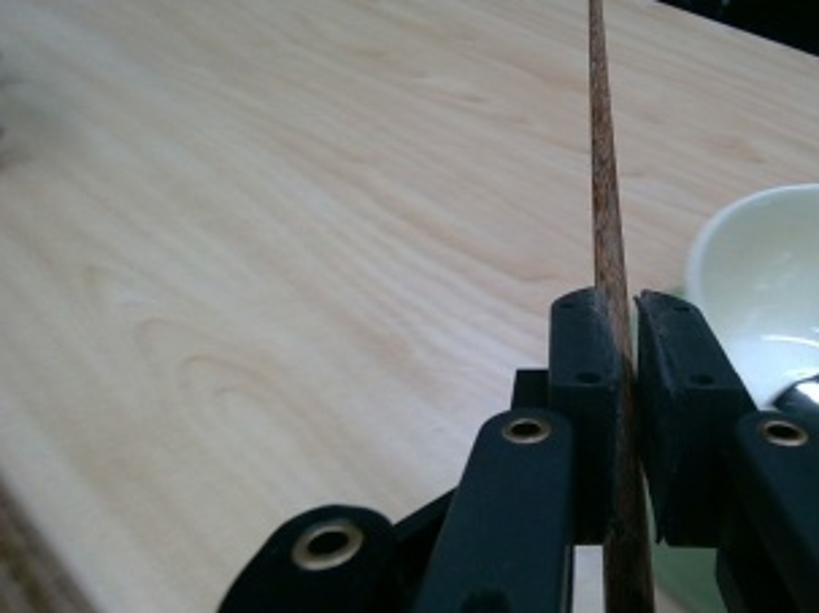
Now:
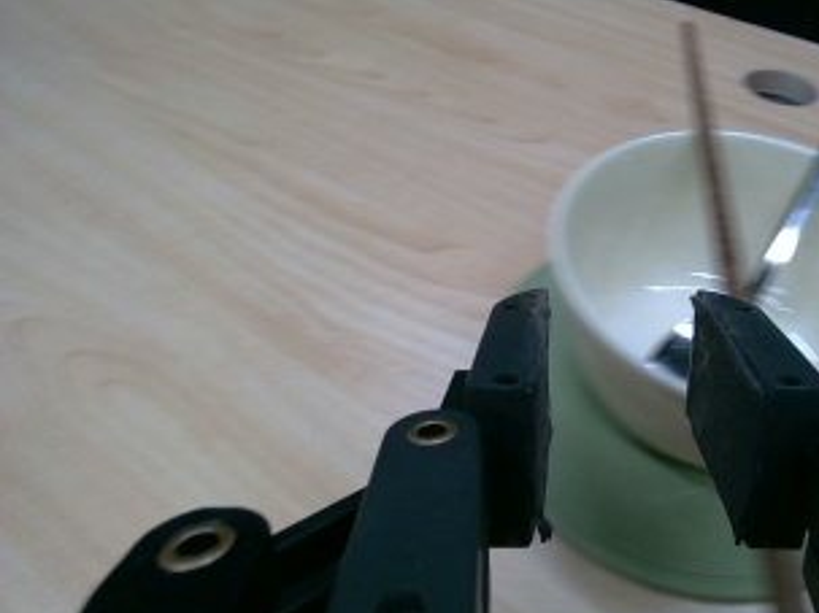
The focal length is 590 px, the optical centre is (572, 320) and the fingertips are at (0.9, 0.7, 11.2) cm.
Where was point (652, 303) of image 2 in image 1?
[769, 355]
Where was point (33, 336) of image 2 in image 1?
[158, 338]
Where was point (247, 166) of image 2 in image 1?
[354, 182]
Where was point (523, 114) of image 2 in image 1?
[618, 146]
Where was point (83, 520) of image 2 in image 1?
[202, 527]
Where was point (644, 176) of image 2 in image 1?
[768, 229]
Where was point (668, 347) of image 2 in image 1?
[782, 398]
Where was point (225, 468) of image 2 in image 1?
[335, 487]
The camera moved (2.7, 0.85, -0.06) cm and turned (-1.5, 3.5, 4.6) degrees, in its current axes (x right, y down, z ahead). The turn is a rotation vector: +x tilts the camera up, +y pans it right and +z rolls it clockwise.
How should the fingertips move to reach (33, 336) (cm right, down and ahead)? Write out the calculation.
Same point in image 1: (158, 338)
Lens distortion: small
With the camera's turn undone = (158, 338) rotated by (1.5, -3.5, -4.6) degrees = (105, 359)
Disparity in x = 105 - 33 = 72 px
Pixels from centre = 105 - 572 = -467 px
Depth = (focal length · move right - pixels from centre · move ahead) / disparity = (590 · 2.7 - (-467) · (-0.06)) / 72 = (1593 - 28.02) / 72 = 1564.98 / 72 = 21.7 cm
Right of the camera ≈ -20.0 cm
Down from the camera ≈ 0.6 cm
Offset = (right, down, depth) - fingertips = (-20.0, 0.6, 21.7) - (0.9, 0.7, 11.2) = (-20.9, -0.1, 10.5) cm
Between the fingers? no
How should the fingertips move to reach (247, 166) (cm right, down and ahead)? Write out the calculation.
Same point in image 1: (354, 182)
Lens distortion: small
With the camera's turn undone = (354, 182) rotated by (1.5, -3.5, -4.6) degrees = (299, 182)
Disparity in x = 299 - 247 = 52 px
Pixels from centre = 299 - 572 = -273 px
Depth = (focal length · move right - pixels from centre · move ahead) / disparity = (590 · 2.7 - (-273) · (-0.06)) / 52 = (1593 - 16.38) / 52 = 1576.62 / 52 = 30.3 cm
Right of the camera ≈ -16.9 cm
Down from the camera ≈ -8.0 cm
Offset = (right, down, depth) - fingertips = (-16.9, -8.0, 30.3) - (0.9, 0.7, 11.2) = (-17.8, -8.7, 19.1) cm
Between the fingers? no
